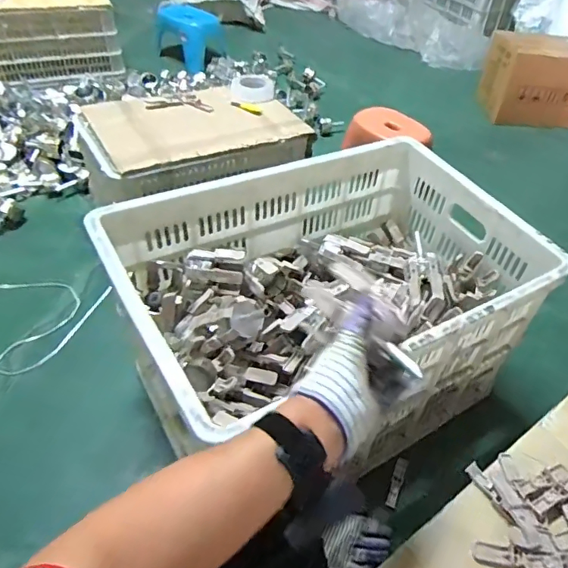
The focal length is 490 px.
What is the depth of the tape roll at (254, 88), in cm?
138.7
